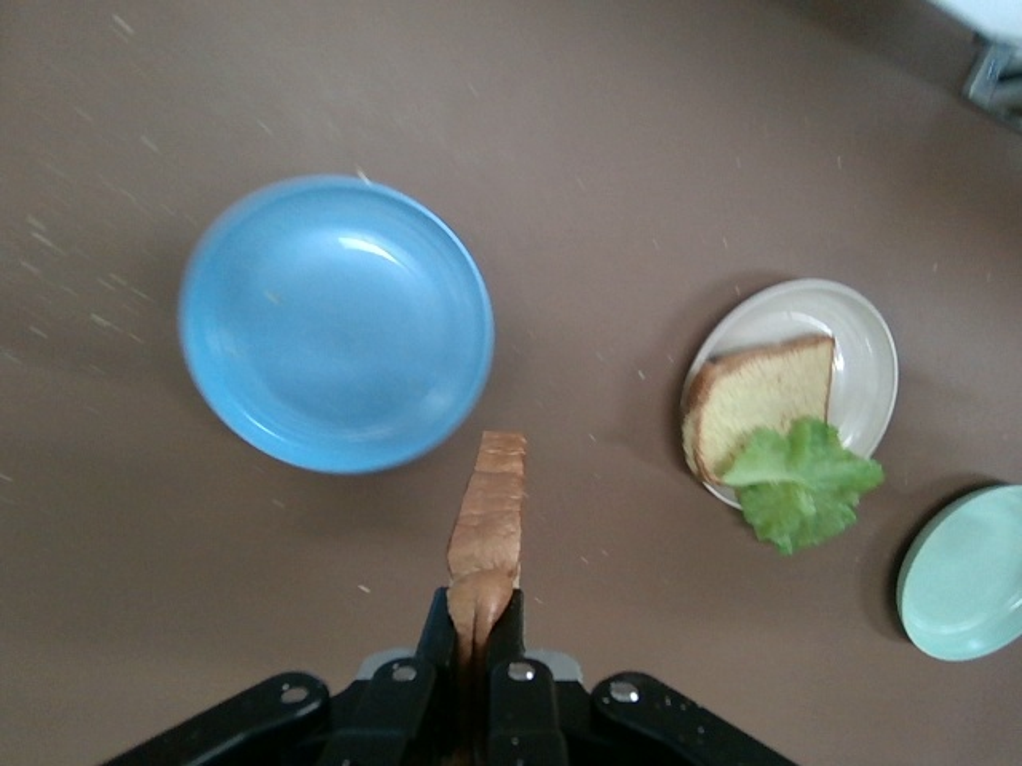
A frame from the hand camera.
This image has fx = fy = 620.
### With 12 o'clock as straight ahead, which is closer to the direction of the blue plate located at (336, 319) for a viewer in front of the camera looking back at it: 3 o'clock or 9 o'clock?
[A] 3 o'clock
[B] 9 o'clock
A

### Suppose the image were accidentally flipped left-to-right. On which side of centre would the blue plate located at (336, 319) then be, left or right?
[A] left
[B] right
B

